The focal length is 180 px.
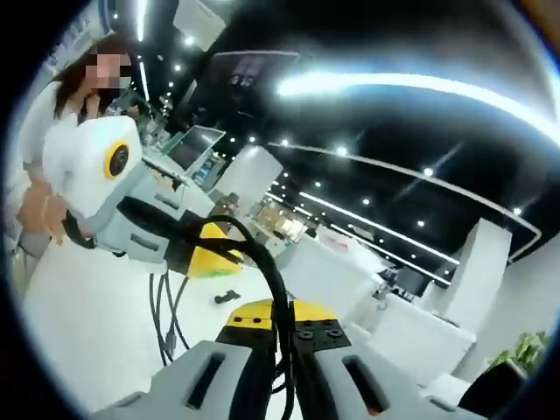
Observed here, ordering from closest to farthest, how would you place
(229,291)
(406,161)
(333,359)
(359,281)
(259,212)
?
(333,359), (229,291), (359,281), (406,161), (259,212)

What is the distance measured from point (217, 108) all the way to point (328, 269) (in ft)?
2.92

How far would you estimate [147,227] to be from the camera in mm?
122

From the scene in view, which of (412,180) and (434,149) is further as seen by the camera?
(412,180)

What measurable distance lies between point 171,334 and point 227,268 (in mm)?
201

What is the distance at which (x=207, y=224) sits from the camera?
0.516ft

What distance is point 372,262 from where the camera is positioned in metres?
0.72

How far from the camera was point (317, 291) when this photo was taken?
715 millimetres

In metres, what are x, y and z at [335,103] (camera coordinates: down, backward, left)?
(-1.671, -2.493, -0.723)

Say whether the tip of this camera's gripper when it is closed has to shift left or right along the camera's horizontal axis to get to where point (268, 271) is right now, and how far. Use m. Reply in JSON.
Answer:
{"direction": "left", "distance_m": 0.024}

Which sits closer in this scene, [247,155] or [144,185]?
[144,185]

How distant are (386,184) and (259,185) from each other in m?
3.36

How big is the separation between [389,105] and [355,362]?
2654 mm

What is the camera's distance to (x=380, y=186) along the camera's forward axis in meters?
3.67

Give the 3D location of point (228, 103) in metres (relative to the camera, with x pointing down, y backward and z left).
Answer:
(-0.483, -0.705, 0.275)

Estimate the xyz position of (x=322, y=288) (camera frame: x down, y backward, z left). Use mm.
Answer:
(323, -707, -136)

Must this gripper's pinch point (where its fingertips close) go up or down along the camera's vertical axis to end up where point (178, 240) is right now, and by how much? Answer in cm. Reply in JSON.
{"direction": "up", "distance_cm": 3.0}

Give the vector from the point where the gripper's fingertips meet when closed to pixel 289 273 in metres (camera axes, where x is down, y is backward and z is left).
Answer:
(0.243, -0.708, 0.013)

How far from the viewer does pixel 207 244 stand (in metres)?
0.15

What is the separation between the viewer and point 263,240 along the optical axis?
366.0 cm

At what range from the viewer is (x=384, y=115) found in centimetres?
207.7

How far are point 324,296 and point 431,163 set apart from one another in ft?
8.69

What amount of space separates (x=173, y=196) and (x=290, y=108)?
146.54 inches

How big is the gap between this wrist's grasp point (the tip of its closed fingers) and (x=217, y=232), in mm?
91

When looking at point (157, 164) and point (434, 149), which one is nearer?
point (157, 164)

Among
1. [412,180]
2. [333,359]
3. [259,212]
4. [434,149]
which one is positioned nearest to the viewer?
[333,359]

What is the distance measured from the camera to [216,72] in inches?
28.70
